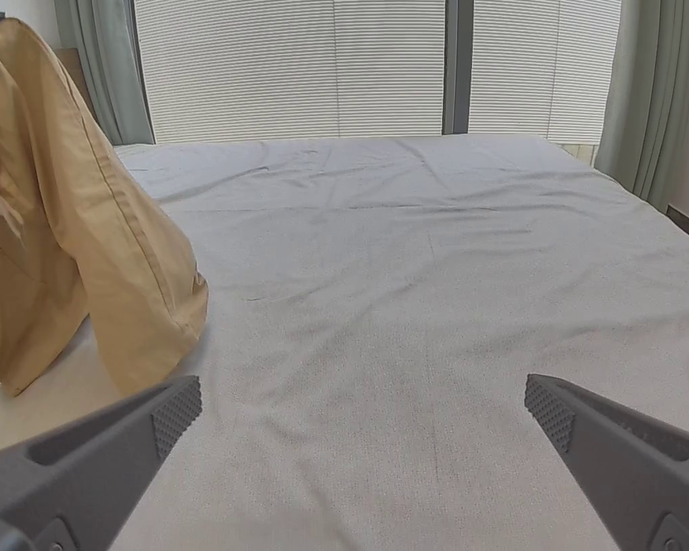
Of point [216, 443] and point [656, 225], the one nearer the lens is point [216, 443].
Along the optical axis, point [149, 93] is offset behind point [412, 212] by 24 in.
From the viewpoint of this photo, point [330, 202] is 31 in away.
